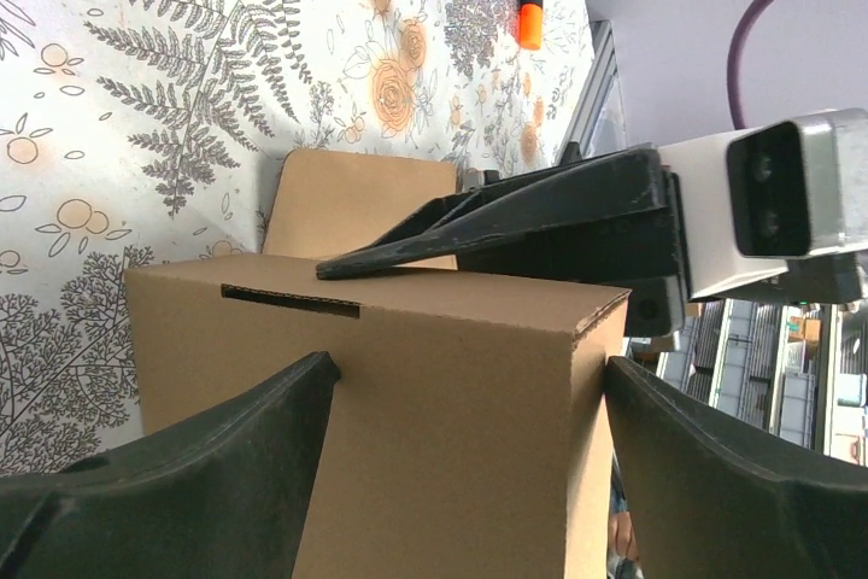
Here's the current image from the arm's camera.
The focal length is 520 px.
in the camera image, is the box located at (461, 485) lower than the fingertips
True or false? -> True
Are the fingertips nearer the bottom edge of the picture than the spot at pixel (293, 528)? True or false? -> False
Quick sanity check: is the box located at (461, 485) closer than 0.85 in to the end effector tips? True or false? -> False
